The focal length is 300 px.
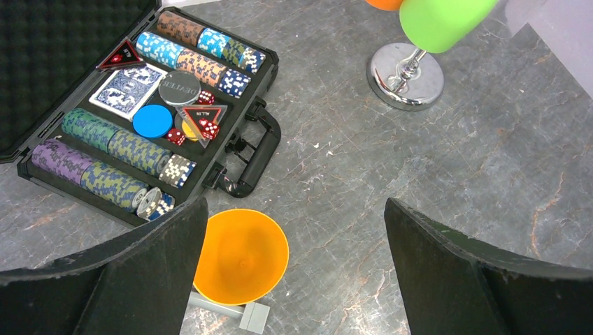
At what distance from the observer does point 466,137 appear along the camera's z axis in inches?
21.25

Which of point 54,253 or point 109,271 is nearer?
point 109,271

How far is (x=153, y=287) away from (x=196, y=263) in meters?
0.04

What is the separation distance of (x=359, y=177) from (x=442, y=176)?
0.14 metres

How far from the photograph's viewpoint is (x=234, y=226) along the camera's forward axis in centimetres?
28.6

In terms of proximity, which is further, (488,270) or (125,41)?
(125,41)

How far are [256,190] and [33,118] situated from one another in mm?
302

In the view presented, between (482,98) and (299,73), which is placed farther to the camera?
(482,98)

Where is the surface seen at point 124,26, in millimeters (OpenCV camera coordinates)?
(-268, -215, 454)

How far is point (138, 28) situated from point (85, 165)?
23.2cm

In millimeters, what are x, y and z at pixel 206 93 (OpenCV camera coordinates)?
(-136, -109, 434)

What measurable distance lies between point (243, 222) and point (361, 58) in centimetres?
42.8

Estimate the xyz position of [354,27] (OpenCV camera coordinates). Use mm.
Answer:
(106, -283, 603)

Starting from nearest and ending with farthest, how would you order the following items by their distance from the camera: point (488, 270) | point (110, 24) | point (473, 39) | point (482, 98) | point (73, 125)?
point (488, 270) → point (73, 125) → point (110, 24) → point (482, 98) → point (473, 39)

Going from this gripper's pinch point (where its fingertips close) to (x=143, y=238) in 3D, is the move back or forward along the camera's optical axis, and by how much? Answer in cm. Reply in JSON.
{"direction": "back", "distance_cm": 5.7}

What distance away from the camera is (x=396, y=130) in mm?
525

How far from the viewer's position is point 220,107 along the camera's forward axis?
0.44 meters

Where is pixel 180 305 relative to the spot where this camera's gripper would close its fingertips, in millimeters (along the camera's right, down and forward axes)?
(-44, 34, -35)

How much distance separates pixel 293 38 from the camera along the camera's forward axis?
570mm

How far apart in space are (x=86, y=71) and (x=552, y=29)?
925 mm

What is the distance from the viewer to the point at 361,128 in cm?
51.6

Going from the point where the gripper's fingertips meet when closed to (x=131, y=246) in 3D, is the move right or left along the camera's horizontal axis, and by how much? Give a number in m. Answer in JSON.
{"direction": "left", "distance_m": 0.047}

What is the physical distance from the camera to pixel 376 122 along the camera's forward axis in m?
0.53

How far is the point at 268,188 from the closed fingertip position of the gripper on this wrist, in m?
0.31

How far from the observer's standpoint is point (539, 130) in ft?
1.88

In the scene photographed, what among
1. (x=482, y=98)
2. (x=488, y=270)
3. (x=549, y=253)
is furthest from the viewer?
(x=482, y=98)

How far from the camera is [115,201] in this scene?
359 mm
